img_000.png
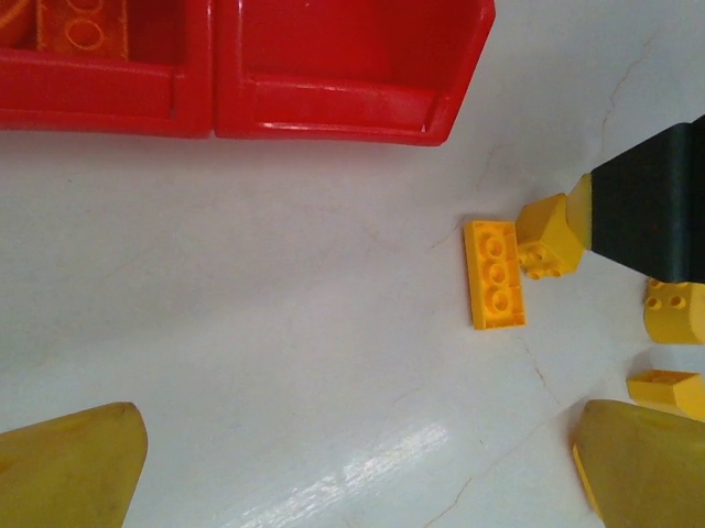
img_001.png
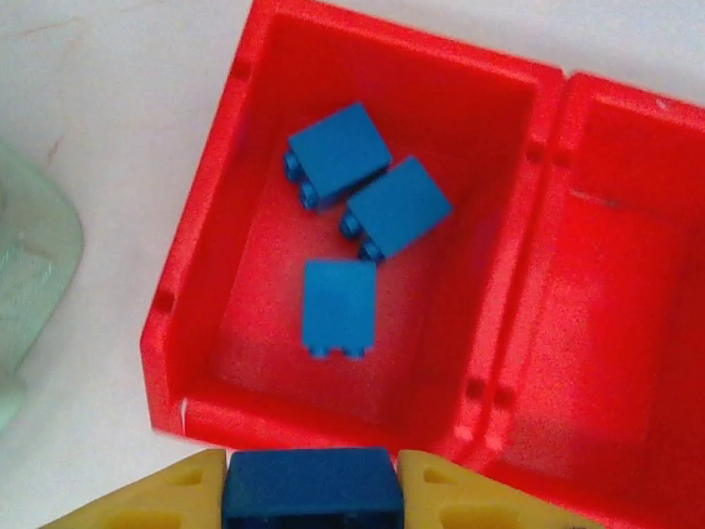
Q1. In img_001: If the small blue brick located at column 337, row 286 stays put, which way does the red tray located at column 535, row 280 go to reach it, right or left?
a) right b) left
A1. b) left

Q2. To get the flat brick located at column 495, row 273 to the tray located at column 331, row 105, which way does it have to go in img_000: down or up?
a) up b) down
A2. a) up

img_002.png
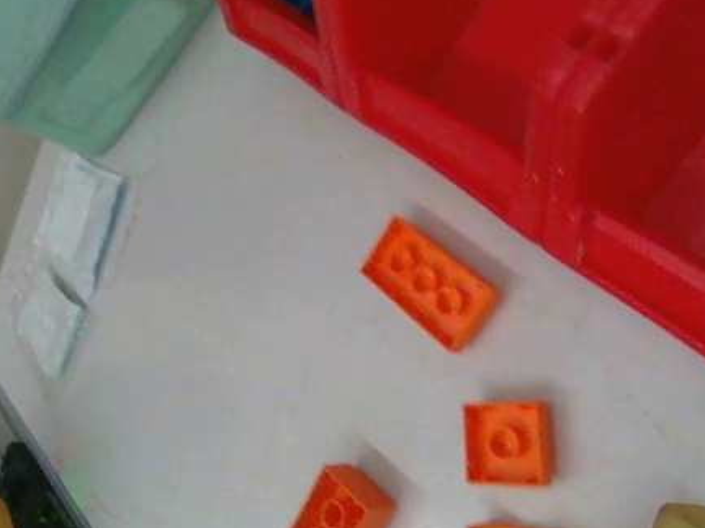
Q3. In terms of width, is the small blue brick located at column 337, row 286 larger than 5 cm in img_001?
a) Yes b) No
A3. b) No

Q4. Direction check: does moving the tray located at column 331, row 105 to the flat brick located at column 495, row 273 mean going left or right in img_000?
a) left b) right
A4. b) right

